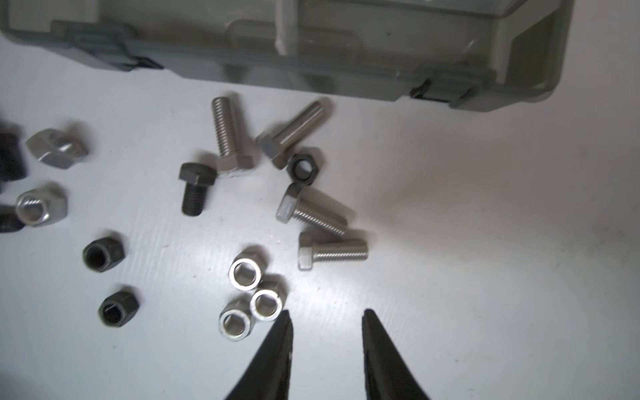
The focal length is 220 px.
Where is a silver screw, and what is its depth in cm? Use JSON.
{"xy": [350, 250], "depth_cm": 15.8}
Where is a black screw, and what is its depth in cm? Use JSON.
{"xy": [198, 175], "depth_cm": 15.0}
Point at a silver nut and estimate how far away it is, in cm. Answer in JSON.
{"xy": [58, 149], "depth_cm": 15.7}
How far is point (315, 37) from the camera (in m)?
0.159
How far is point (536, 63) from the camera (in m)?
0.124
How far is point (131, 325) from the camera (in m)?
0.179
